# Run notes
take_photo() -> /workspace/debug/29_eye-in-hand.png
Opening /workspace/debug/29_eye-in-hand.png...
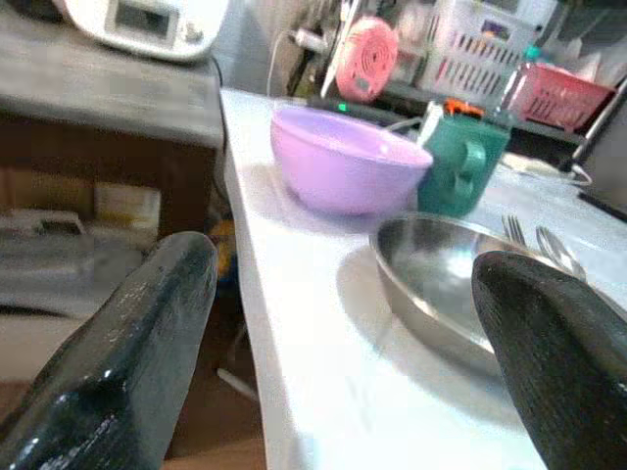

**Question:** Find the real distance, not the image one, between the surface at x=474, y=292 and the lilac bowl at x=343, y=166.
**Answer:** 19.9 centimetres

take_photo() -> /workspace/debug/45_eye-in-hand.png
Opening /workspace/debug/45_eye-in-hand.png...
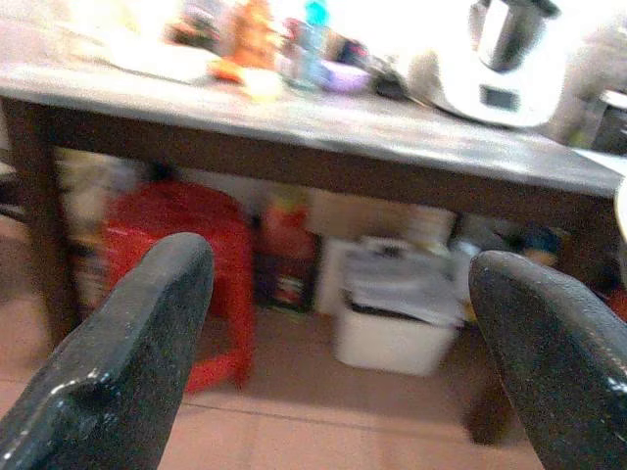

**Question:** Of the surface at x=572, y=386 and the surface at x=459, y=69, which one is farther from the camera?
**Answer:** the surface at x=459, y=69

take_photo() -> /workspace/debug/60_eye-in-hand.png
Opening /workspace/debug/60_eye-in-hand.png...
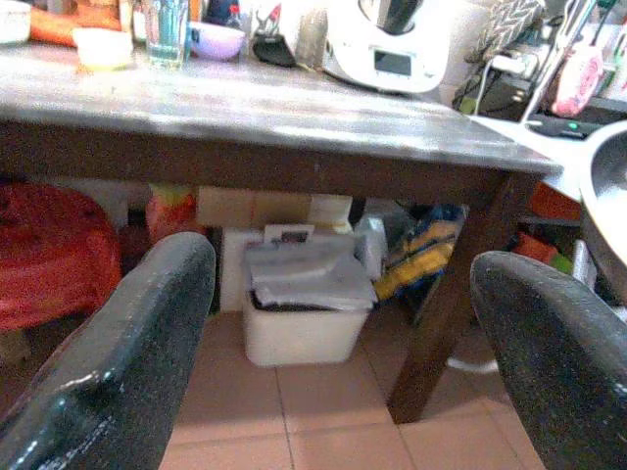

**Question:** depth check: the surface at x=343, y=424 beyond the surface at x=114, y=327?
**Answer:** yes

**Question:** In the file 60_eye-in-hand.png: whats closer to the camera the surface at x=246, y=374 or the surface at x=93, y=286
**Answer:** the surface at x=93, y=286

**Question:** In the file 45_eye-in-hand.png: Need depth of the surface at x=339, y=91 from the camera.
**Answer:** 102.0 centimetres

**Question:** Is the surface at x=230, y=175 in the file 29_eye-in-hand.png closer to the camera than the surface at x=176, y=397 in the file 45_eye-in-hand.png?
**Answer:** no

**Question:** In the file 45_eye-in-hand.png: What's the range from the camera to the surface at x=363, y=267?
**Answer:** 110.2 centimetres

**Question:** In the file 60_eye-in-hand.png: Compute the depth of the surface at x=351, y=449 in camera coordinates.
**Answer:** 89.5 centimetres

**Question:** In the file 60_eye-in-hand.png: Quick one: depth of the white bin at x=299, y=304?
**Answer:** 95.0 centimetres

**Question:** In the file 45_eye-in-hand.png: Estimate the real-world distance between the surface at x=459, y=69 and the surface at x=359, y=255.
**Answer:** 54.6 centimetres

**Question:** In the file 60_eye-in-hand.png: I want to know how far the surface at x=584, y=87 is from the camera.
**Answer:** 89.1 centimetres

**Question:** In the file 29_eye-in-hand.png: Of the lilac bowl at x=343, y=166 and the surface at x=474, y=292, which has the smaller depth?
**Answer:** the surface at x=474, y=292

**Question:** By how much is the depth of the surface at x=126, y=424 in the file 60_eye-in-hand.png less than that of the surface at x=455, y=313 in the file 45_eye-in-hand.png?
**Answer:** 97.8 centimetres

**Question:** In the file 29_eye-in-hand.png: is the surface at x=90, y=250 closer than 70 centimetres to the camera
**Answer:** no

